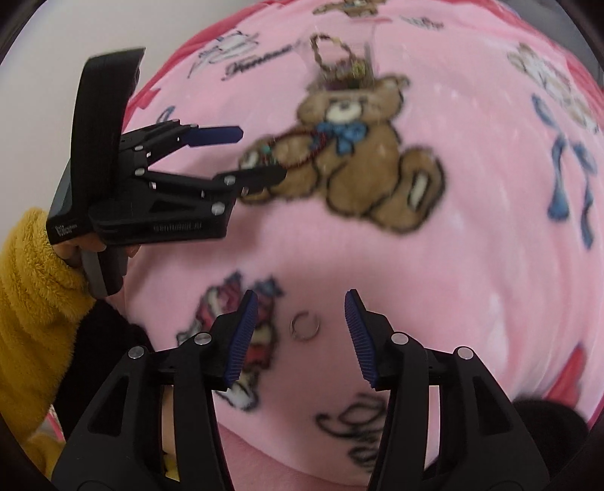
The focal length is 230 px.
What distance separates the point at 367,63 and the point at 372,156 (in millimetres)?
127

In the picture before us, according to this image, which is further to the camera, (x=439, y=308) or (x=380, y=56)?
(x=380, y=56)

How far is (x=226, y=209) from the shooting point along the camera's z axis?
0.117 meters

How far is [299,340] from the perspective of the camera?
14.7cm

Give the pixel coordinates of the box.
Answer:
(341, 64)

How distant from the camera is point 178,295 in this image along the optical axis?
0.194m

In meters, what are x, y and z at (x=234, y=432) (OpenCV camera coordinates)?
(-0.051, 0.152, 0.130)

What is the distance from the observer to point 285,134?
22.7 cm

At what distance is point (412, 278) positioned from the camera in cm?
13.9

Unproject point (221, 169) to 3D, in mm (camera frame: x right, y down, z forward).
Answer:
(-86, -75, 235)

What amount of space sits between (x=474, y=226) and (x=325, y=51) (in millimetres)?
280

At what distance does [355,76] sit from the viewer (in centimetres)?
21.7

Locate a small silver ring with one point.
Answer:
[305,327]

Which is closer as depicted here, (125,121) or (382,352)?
(382,352)

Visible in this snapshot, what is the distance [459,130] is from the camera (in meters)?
0.161

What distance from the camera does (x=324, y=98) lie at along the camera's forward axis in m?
0.236

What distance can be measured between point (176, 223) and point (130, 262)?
0.203 metres

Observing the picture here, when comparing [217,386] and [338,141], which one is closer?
[217,386]

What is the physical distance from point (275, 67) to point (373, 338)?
0.394 metres

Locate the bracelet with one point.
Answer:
[302, 151]
